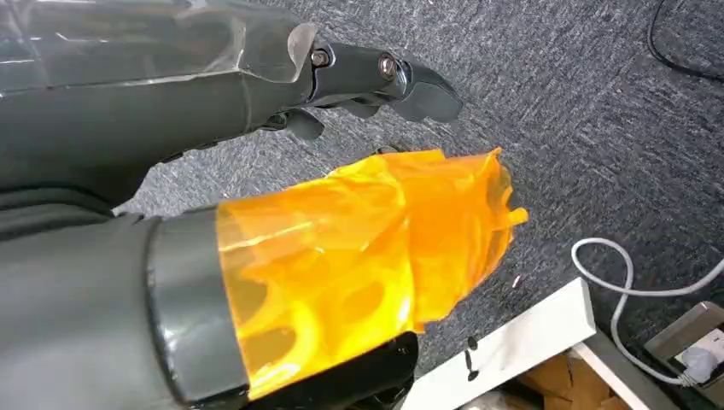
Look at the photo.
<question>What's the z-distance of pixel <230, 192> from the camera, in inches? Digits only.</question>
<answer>31.0</answer>
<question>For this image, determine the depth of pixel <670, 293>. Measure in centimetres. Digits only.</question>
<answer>42.2</answer>
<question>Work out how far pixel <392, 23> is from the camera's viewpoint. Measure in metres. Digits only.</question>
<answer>0.554</answer>
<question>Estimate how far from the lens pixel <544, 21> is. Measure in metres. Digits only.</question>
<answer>0.461</answer>
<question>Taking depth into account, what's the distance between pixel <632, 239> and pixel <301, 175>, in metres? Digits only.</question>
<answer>0.518</answer>
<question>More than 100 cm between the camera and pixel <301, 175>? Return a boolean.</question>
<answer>False</answer>
